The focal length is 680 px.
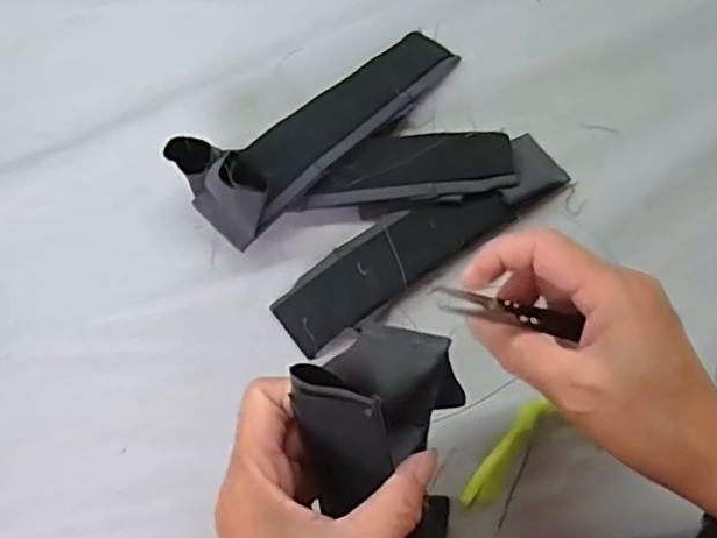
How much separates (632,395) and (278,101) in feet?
1.10

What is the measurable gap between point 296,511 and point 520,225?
0.23 meters

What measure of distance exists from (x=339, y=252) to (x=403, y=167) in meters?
0.07

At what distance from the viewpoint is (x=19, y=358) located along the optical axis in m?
0.44

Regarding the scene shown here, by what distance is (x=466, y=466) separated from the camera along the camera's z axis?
378mm

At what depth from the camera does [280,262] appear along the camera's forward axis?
43.2cm

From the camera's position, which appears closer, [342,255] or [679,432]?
[679,432]

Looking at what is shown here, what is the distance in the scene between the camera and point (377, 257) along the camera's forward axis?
16.22 inches

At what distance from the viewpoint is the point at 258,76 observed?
1.669 feet

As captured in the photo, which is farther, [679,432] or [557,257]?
[557,257]

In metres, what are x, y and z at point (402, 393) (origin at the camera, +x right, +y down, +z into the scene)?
(0.020, 0.051, 0.283)

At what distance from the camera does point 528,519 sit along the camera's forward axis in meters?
0.37

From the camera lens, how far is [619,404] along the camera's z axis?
254mm

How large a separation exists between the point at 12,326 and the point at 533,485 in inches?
12.94

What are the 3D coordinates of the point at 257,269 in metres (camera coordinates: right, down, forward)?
(-0.060, 0.000, 0.432)

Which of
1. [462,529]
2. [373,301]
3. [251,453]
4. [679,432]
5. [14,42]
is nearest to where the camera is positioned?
[679,432]

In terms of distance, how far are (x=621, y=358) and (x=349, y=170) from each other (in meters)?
0.23

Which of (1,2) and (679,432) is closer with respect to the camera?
(679,432)

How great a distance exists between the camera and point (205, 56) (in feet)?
2.01

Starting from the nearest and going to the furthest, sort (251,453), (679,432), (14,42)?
(679,432)
(251,453)
(14,42)

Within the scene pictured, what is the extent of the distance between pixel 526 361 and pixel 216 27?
0.47 meters

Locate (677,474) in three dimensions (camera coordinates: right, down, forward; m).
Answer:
(0.121, 0.077, 0.250)

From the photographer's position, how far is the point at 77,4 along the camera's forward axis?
23.14 inches
